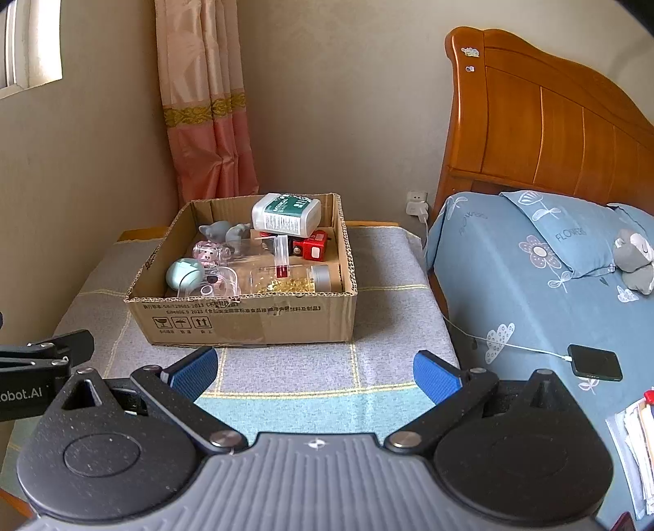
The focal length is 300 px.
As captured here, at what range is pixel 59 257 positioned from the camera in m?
0.40

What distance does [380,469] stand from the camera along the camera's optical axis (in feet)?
0.16

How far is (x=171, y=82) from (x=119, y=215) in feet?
1.20

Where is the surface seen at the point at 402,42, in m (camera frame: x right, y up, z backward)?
(0.297, 0.819, -0.779)

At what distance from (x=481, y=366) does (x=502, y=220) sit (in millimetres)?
446

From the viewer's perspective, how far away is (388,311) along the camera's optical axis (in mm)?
385

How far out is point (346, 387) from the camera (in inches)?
11.94

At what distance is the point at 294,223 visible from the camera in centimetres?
40.2

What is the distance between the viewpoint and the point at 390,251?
0.48 m

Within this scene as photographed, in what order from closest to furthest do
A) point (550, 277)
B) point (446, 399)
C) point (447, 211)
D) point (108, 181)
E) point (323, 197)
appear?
point (446, 399) < point (323, 197) < point (108, 181) < point (550, 277) < point (447, 211)

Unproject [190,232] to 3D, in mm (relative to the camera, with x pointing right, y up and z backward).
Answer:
(-208, 80, -472)

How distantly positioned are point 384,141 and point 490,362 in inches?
33.08

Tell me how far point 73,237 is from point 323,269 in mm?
481

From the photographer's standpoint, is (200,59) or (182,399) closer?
(182,399)

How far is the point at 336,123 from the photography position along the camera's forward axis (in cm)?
99.5

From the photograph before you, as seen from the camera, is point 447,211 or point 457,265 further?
point 447,211

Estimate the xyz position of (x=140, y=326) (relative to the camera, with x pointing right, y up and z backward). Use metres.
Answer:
(-0.204, -0.055, -0.312)

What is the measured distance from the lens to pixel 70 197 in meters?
0.41

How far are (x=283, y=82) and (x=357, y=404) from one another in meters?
1.03

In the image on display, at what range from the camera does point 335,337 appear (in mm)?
333

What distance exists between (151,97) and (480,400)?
3.012 ft

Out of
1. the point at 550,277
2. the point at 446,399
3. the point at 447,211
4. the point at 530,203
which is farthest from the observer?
the point at 447,211

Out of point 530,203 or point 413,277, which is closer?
point 413,277
